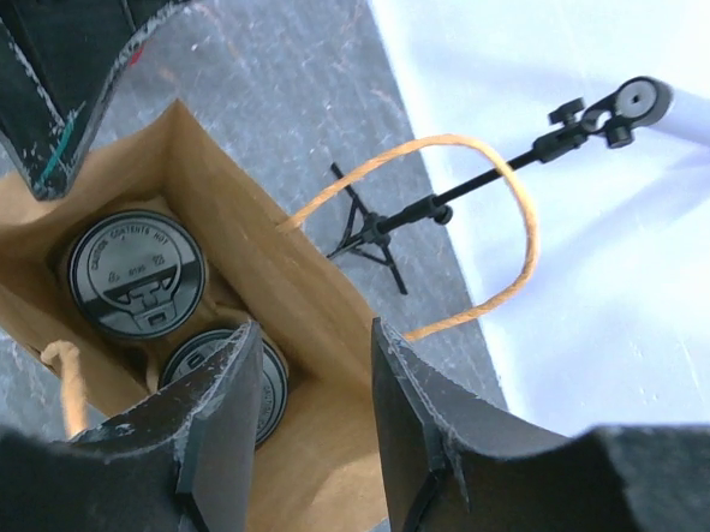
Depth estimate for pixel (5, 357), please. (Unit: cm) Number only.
38.7

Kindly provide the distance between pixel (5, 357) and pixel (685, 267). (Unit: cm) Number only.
67.4

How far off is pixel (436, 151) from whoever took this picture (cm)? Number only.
78.9

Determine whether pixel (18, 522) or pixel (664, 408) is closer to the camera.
pixel (18, 522)

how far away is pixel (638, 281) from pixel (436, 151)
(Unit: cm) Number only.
32.6

